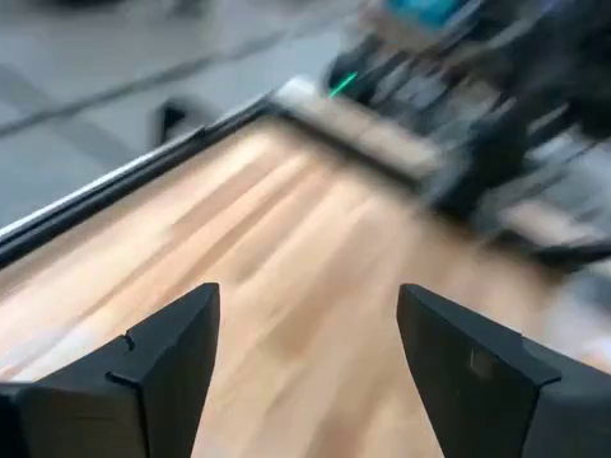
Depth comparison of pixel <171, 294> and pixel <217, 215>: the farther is pixel <217, 215>.
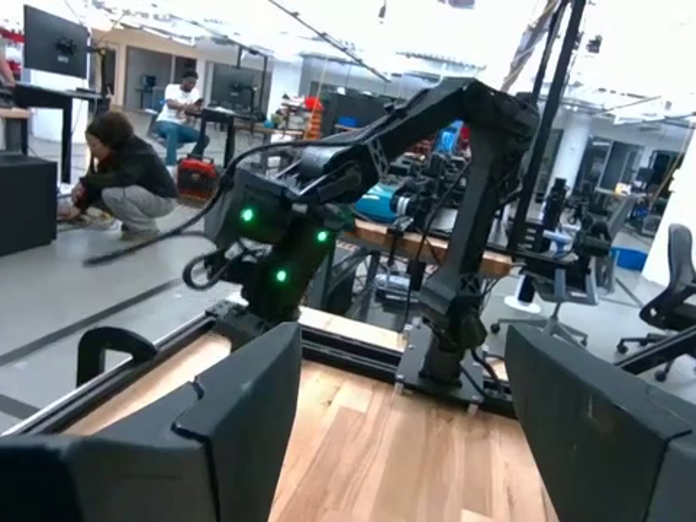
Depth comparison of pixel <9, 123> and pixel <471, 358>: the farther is pixel <9, 123>.
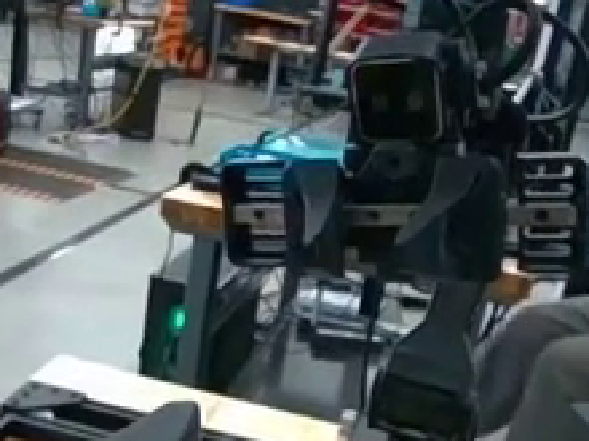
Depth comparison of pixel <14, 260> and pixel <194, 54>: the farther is pixel <194, 54>.
